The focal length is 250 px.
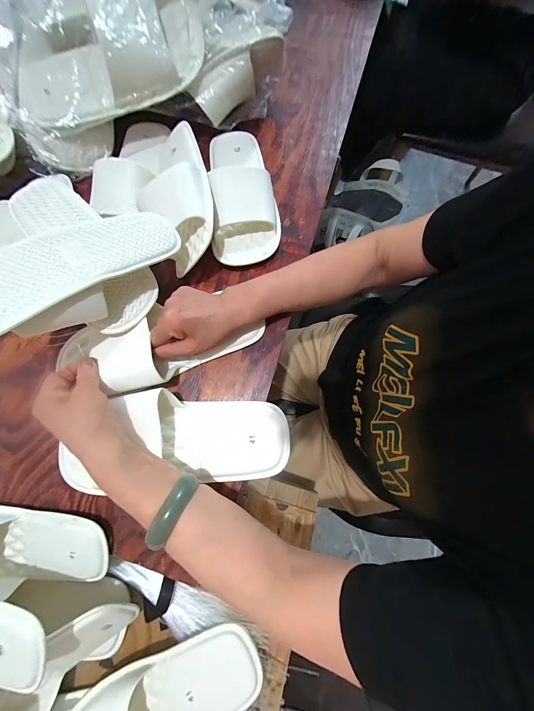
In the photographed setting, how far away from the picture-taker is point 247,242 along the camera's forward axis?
1.216 feet

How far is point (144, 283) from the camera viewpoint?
12.73 inches

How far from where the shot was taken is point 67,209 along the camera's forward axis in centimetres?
32.9

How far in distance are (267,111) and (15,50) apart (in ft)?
1.193

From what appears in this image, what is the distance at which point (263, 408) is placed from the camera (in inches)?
11.80

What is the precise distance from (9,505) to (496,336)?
1.710ft

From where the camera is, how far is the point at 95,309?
27.3 centimetres

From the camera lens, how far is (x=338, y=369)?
1.279 ft

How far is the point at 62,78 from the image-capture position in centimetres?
34.9

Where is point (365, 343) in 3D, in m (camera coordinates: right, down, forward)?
(0.126, -0.015, 0.326)

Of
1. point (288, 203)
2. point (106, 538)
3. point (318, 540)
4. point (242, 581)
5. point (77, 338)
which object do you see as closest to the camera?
point (242, 581)

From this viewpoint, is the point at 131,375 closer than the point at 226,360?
Yes

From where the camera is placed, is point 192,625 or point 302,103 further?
point 302,103

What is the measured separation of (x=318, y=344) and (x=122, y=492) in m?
0.383

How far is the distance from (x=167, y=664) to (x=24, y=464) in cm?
28.7

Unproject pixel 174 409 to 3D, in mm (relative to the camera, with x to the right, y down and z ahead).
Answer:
(-116, 68, 317)

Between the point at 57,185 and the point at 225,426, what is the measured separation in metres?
0.388

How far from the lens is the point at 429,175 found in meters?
1.236

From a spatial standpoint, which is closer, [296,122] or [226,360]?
[226,360]

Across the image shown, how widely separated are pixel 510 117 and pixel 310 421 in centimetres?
106.2

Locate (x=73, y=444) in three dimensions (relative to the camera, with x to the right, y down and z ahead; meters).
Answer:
(-0.177, 0.082, 0.233)

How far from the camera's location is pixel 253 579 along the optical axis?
0.215 m

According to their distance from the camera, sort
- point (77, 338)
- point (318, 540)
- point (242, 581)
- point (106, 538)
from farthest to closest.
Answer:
1. point (318, 540)
2. point (77, 338)
3. point (106, 538)
4. point (242, 581)
